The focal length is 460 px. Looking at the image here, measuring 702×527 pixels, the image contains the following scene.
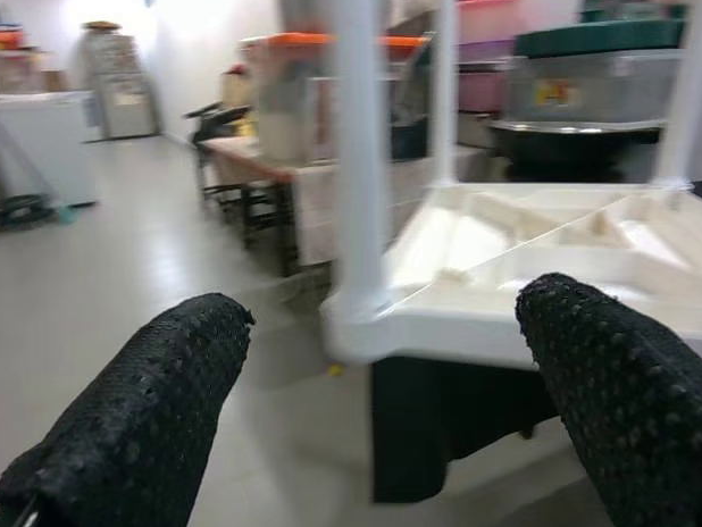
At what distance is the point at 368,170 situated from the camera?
0.321m

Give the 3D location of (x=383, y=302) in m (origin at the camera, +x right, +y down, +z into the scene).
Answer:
(0.024, 0.029, 0.343)

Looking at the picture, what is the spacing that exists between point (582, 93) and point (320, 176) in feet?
1.910

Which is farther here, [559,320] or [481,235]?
[481,235]

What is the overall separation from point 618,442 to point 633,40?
108.3 cm

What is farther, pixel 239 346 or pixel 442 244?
pixel 442 244

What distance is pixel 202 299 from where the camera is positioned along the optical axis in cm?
9.3

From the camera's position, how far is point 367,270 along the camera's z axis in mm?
338

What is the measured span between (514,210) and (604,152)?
1.680ft

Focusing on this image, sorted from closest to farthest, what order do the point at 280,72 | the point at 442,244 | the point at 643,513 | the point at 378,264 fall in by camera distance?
the point at 643,513 < the point at 378,264 < the point at 442,244 < the point at 280,72

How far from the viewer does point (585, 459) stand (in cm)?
7.8

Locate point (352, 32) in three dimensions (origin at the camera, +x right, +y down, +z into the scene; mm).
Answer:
(1, -146, 294)

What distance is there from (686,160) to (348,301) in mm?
638

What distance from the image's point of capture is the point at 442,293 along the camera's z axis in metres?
0.365

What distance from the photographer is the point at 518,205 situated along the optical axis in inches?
25.78

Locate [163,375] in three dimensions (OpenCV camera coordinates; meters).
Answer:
(-0.027, 0.016, 0.068)

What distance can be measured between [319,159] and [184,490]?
3.470 feet

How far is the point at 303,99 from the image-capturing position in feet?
3.416

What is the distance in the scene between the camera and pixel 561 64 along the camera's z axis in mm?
983

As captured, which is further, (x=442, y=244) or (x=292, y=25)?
(x=292, y=25)

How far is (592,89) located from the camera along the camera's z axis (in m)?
0.955

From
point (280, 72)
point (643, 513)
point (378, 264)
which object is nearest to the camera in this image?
point (643, 513)

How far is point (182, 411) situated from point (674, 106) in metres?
0.829
